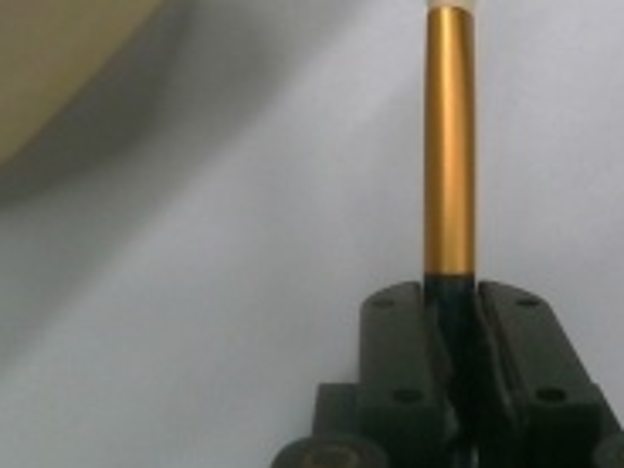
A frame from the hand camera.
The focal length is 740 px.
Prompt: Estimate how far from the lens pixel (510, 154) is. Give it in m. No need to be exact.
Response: I'd estimate 0.14 m.

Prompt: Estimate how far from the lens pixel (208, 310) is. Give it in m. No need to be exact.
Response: I'd estimate 0.13 m.

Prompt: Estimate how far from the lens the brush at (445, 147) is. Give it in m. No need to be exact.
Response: I'd estimate 0.08 m.

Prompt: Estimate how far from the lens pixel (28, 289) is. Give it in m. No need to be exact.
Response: I'd estimate 0.13 m.

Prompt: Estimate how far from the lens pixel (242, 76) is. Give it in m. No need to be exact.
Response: I'd estimate 0.14 m.

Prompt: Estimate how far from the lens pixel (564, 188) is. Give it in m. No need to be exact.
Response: I'd estimate 0.14 m.

